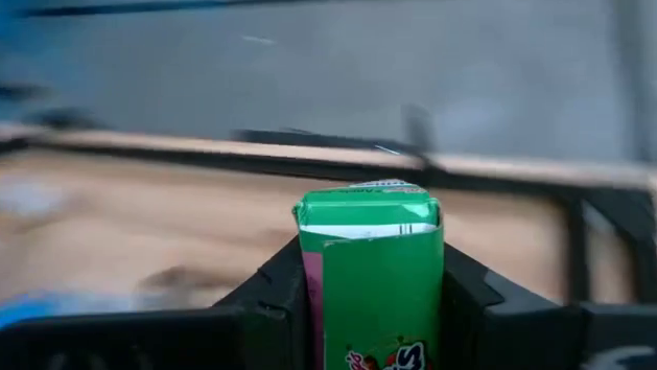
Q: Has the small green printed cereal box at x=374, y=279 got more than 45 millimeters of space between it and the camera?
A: Yep.
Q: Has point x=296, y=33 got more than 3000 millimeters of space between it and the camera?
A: Nope.
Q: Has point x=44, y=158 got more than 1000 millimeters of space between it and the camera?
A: Nope.
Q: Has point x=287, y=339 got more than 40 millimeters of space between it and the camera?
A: Yep.
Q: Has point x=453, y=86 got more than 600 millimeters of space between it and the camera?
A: Yep.
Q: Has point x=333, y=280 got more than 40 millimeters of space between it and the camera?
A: Yep.
